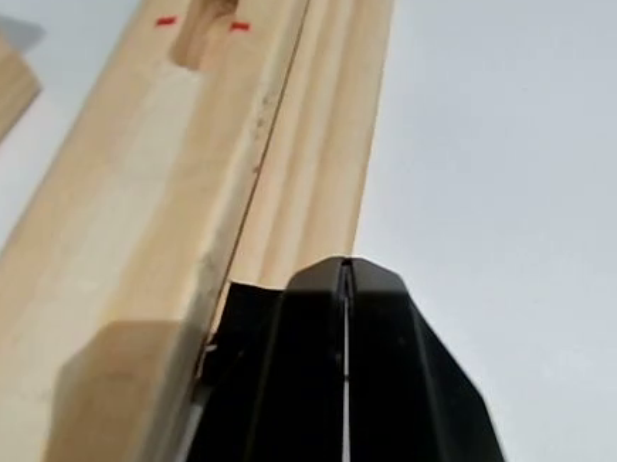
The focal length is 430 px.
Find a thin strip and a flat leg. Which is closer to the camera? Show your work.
Thin strip: at (331, 91), depth ≈ 13.1 cm
Flat leg: at (134, 220), depth ≈ 9.1 cm
Comparison: 9.1 < 13.1
Closer: flat leg
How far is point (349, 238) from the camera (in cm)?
11.2
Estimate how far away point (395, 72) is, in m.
0.15
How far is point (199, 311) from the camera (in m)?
0.09
